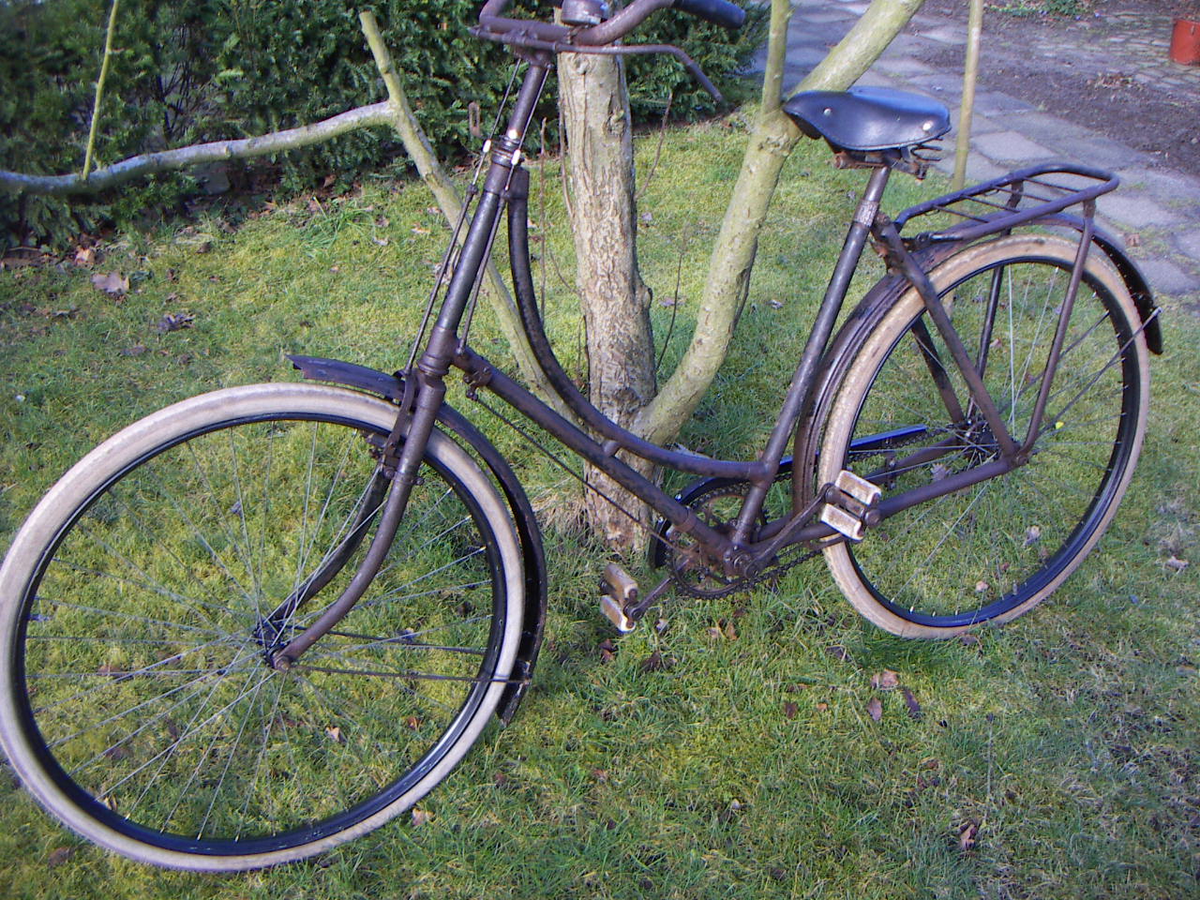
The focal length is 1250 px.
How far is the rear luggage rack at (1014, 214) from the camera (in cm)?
192.6
